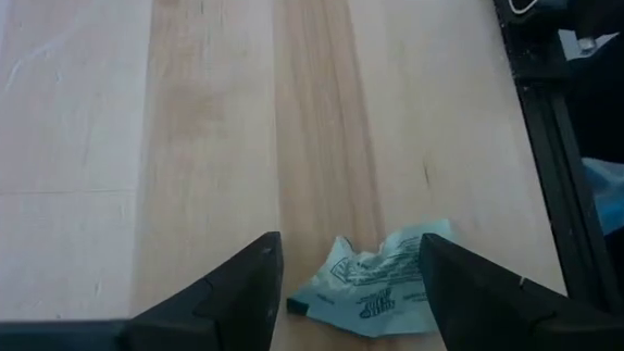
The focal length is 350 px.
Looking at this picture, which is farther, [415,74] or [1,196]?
[415,74]

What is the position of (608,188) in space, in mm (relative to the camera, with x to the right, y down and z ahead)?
(109, 5, 125)

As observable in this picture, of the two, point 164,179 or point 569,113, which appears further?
point 569,113

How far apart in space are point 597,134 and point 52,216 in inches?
7.38

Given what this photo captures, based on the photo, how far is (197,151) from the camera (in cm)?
11.2

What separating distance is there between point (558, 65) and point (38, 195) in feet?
0.60

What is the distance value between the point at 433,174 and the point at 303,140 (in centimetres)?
4.6

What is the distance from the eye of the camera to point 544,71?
13.5 cm

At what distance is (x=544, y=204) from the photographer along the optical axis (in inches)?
4.80

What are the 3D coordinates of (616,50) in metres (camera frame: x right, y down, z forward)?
(0.104, -0.043, 0.118)

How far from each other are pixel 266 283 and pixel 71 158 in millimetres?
72

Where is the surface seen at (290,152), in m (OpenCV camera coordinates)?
(-0.007, -0.007, 0.116)

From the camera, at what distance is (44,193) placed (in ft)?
0.34

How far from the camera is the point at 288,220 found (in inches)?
4.30

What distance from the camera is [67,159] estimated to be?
106mm

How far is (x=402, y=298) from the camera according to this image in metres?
0.10

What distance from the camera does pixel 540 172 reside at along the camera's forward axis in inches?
4.94

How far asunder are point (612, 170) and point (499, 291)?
0.10 metres

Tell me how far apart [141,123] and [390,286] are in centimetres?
9.1

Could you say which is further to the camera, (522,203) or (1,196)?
(522,203)

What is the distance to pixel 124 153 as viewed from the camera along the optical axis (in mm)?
109
